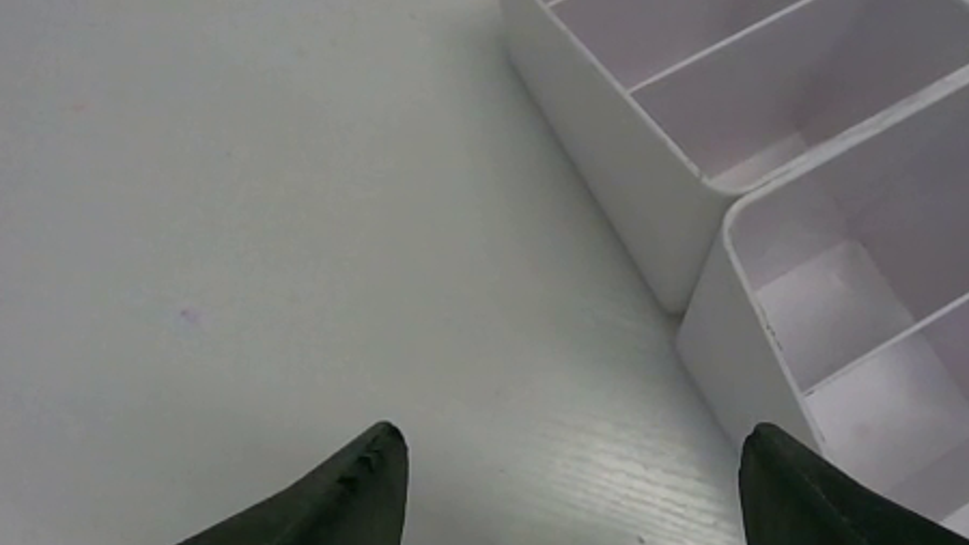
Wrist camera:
- L/R of the white organiser @ (791, 121) w.r.t. gripper: Right.
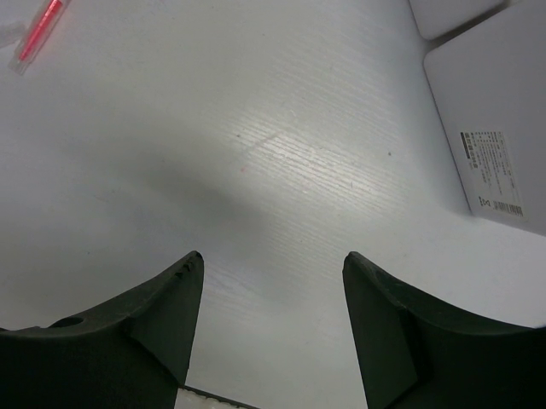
- L/R of the red pen @ (35, 36) w.r.t. gripper: Left.
